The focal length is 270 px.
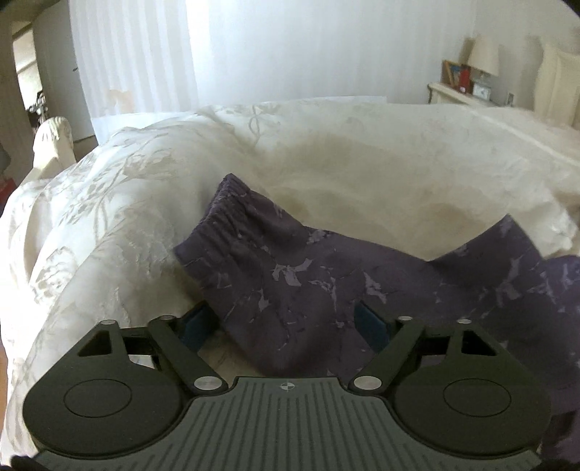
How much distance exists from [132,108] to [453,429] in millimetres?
1533

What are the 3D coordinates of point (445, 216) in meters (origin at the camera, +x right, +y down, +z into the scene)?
(0.177, -0.029, 0.260)

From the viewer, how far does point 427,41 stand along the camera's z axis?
99.9 centimetres

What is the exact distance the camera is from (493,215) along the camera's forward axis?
0.864ft

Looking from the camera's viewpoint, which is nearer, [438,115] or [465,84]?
[438,115]

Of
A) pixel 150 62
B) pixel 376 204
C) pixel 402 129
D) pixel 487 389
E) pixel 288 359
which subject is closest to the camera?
pixel 487 389

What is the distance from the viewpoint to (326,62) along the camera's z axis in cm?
100.4

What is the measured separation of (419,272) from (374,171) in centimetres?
15.6

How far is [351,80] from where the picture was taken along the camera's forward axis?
1097 millimetres

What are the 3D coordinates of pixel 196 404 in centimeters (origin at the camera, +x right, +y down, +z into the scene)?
(-2.1, 3.8, 5.2)

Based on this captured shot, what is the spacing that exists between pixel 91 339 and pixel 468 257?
0.788ft

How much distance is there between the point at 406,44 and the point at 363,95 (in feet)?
1.322

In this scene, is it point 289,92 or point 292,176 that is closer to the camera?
point 292,176

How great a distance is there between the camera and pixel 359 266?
199 millimetres

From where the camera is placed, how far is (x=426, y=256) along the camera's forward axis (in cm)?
22.3

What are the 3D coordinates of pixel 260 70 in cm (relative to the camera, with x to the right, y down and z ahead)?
(-10.4, -72.8, 96.3)

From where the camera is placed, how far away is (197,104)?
1010 millimetres

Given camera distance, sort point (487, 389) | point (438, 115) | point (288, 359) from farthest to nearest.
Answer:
point (438, 115), point (288, 359), point (487, 389)

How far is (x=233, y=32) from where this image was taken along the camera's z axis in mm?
817

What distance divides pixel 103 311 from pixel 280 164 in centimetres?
24.4

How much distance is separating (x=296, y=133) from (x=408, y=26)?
4.175ft

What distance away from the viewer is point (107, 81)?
1006 millimetres

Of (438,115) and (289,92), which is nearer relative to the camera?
(438,115)
